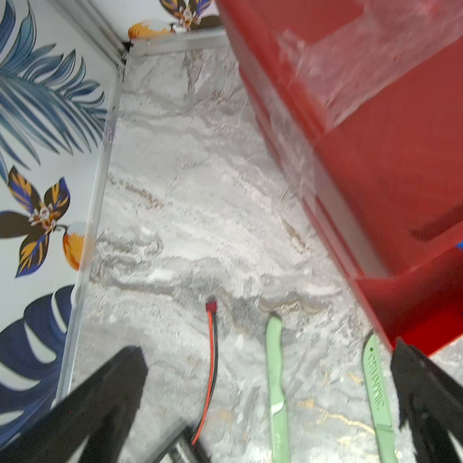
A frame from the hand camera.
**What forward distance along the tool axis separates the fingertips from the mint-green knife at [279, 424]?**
0.105 metres

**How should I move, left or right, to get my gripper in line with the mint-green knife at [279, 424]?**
Right

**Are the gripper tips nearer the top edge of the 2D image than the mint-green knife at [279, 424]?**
Yes

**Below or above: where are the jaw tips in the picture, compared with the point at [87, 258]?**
Below

